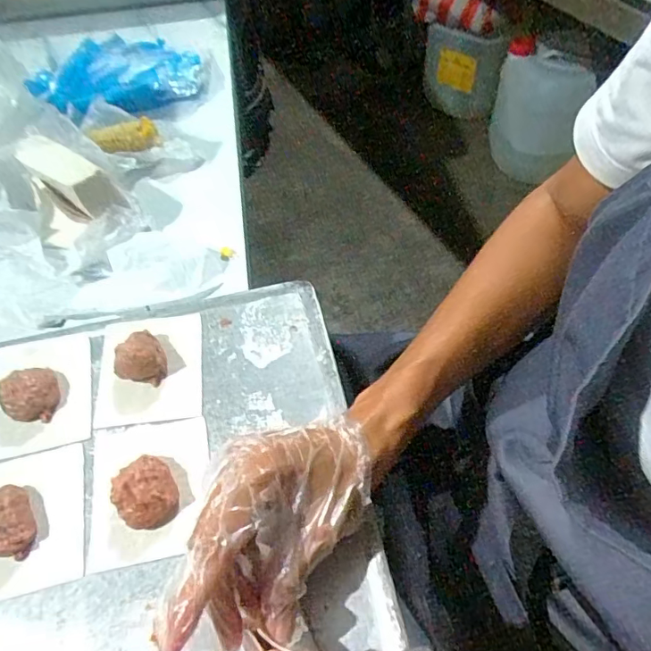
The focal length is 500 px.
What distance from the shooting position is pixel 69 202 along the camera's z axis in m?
0.418

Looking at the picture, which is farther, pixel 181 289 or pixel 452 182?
pixel 452 182

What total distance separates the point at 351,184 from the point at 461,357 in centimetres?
125.4

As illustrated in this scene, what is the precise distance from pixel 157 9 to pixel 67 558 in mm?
762

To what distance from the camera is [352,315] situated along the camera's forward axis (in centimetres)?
125.9

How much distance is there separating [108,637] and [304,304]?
239 millimetres

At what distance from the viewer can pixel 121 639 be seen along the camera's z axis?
272mm

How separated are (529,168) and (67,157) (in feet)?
4.531

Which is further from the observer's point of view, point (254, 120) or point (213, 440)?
point (254, 120)

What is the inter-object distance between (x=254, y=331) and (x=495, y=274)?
175 mm

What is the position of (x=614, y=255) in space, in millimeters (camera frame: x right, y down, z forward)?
(130, -31, 225)

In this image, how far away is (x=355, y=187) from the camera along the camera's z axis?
148.2cm

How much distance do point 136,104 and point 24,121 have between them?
137 mm

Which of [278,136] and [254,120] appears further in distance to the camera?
[278,136]

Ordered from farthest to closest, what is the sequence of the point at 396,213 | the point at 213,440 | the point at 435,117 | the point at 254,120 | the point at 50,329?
1. the point at 435,117
2. the point at 396,213
3. the point at 254,120
4. the point at 50,329
5. the point at 213,440

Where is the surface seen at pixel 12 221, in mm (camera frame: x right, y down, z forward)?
(-237, -79, 383)

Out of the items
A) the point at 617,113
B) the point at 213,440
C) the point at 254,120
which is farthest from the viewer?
the point at 254,120

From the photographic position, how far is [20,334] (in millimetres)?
390

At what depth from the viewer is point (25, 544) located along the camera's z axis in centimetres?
29.5

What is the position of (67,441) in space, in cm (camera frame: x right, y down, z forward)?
(-17.3, 7.8, 33.9)

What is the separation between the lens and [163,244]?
416 millimetres

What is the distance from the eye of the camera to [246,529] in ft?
0.741

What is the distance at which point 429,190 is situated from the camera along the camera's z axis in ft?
5.014
